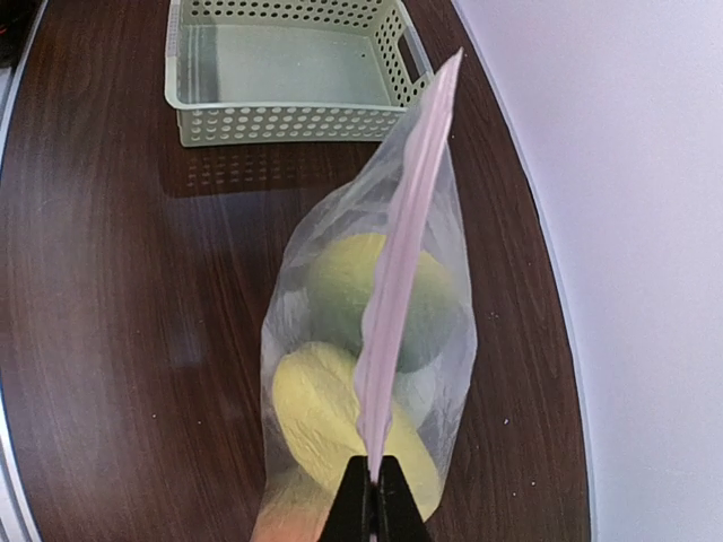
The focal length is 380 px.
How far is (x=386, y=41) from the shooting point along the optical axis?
464 millimetres

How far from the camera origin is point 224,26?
402 mm

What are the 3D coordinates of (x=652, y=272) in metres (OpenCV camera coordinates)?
(0.385, 0.005, 0.419)

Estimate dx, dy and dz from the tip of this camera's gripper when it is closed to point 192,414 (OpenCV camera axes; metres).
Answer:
(-0.158, 0.076, 0.210)

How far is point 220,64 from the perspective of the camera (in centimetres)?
38.9

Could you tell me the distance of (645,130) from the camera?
398 millimetres

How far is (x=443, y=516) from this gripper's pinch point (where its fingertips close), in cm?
37.5

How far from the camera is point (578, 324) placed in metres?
0.537

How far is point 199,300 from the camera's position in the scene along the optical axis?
329 millimetres

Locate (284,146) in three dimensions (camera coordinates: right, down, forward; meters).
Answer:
(-0.091, -0.135, 0.401)

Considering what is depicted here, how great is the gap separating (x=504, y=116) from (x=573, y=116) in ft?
0.399

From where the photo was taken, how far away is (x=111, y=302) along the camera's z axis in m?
0.293

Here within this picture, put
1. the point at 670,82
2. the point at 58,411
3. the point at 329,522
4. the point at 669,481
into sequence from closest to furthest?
the point at 329,522
the point at 58,411
the point at 670,82
the point at 669,481

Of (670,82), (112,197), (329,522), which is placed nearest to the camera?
(329,522)

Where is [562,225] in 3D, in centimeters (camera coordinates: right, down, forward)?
(30.6, -6.8, 54.8)

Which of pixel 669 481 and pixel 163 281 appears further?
pixel 669 481

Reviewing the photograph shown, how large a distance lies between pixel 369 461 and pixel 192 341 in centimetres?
28.4

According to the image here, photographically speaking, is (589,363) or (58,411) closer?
(58,411)

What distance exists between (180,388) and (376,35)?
0.510m

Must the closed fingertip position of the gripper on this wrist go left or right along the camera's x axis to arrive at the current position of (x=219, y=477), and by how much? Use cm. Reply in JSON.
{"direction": "left", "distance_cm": 13.6}

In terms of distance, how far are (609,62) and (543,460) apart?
0.573 meters

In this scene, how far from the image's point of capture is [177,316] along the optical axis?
12.51 inches

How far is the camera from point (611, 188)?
46.0 centimetres

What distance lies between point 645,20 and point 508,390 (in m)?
0.542

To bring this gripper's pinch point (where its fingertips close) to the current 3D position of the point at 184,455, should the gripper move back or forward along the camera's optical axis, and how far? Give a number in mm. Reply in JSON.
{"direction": "forward", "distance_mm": 197}

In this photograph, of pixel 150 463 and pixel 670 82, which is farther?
pixel 670 82

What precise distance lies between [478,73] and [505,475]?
62.5 centimetres
